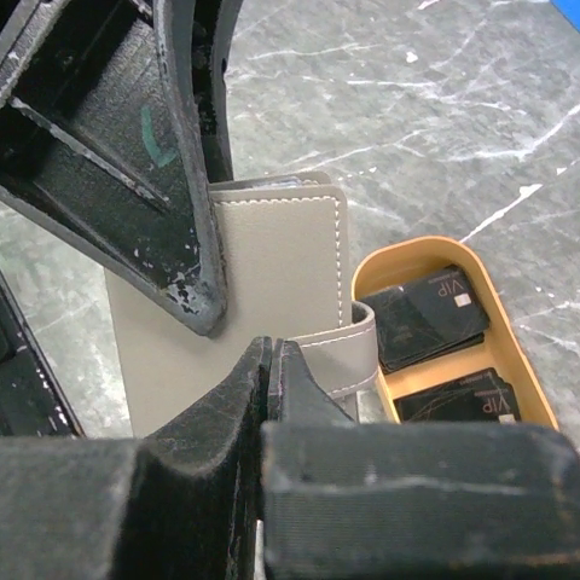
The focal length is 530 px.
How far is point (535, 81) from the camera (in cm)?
49.9
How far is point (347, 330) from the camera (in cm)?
15.6
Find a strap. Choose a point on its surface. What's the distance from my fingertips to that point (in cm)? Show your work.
Where the fingertips would meet: pixel (276, 353), depth: about 14.9 cm
Strap: pixel (359, 351), depth: about 15.8 cm
Forward = object depth - fingertip depth = 15.8 - 14.9 = 0.9 cm
Right of the fingertips: about 2.4 cm
Down from the fingertips: about 0.0 cm
Total distance = sqrt(forward^2 + right^2 + down^2) = sqrt(0.9^2 + 2.4^2 + 0.0^2) = 2.6 cm
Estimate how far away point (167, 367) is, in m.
0.164
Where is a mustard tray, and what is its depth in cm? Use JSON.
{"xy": [516, 369], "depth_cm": 37.7}
